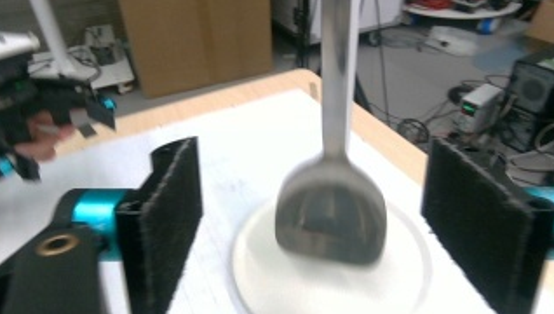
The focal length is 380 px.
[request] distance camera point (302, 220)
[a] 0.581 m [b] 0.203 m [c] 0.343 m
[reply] [c]
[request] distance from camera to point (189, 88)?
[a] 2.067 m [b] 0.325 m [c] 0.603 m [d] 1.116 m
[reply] [a]
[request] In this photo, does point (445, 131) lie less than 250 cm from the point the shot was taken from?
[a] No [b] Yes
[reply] [b]
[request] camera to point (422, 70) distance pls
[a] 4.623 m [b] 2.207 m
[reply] [b]
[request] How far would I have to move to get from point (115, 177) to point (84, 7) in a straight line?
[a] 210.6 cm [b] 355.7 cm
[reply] [a]
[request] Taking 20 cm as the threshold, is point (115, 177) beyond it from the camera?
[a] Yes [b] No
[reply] [a]
